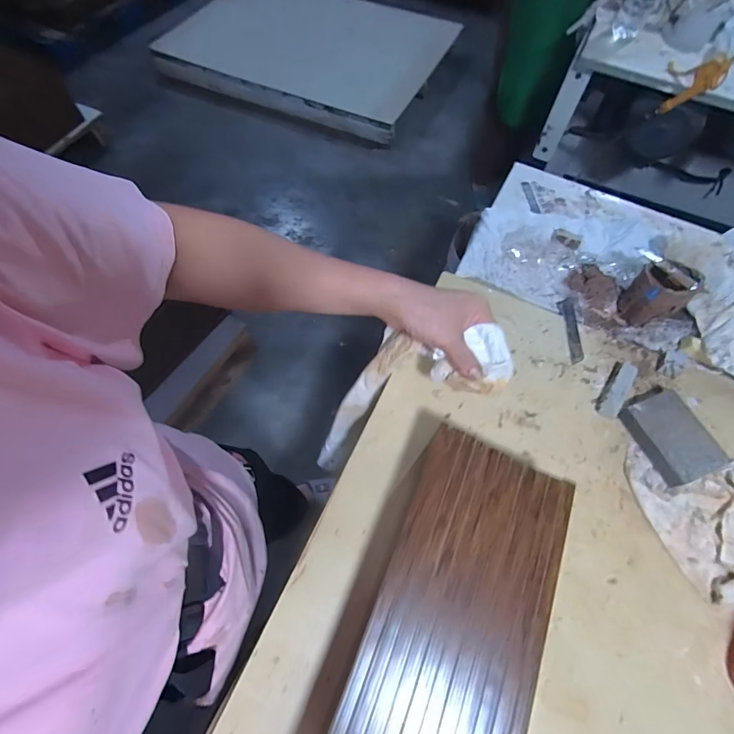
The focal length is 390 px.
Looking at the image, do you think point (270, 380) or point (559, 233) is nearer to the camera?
point (559, 233)

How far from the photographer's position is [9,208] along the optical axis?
18.4cm

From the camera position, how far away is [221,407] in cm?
134.8

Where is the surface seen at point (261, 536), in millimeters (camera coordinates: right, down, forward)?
(-129, 208, 481)

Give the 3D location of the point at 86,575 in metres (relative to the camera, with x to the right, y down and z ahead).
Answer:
(-0.135, 0.100, 0.190)

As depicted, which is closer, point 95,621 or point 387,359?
point 95,621

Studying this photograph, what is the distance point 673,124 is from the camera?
0.895 meters

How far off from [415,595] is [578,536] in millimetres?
211

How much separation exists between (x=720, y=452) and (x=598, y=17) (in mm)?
1010

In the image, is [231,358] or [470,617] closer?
[470,617]

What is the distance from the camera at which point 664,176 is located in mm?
1292

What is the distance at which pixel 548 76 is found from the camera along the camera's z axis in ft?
4.053

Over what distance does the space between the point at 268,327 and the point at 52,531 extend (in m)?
1.323

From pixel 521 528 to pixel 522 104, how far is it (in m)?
1.529

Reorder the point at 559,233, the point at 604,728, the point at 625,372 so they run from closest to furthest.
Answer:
the point at 604,728, the point at 625,372, the point at 559,233

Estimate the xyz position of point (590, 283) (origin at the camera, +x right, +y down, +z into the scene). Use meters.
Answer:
(0.329, -0.123, 0.579)

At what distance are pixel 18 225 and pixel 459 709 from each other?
16.27 inches

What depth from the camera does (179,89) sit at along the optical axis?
2.248 m

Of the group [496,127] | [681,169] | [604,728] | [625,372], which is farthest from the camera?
[496,127]

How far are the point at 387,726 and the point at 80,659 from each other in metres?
0.225

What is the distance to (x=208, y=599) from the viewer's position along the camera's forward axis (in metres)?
0.340

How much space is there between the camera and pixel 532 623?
0.319m

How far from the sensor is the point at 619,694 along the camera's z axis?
37.1cm
